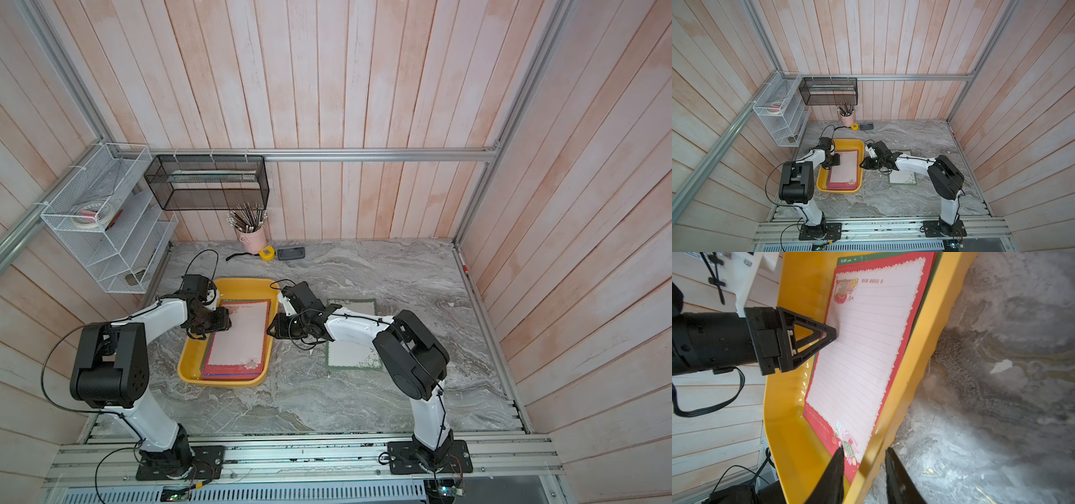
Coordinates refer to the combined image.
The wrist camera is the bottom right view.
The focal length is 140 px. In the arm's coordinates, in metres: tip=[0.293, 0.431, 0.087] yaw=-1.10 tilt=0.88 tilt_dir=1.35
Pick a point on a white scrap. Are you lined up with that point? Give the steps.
White scrap: at (1001, 365)
Where the gripper would land, going straight down: (866, 456)
Gap right in the image ~ 0.068 m
Gap up in the image ~ 0.059 m
Image right, in the arm's axes = (cos(yaw), sin(yaw)) = (cos(-1.10), sin(-1.10)) = (0.454, -0.891)
Image up, in the arm's axes = (-sin(yaw), cos(yaw)) = (0.891, 0.454)
Move = gap right * image right + gap up * image up = 0.068 * (0.454, -0.891) + 0.059 * (0.891, 0.454) = (0.083, -0.034) m
New position = tip + move = (0.293, 0.431) + (0.083, -0.034) = (0.376, 0.397) m
Distance to move = sqrt(0.083**2 + (-0.034)**2) = 0.090 m
Lined up (within 0.02 m)? 0.090 >= 0.02, so no
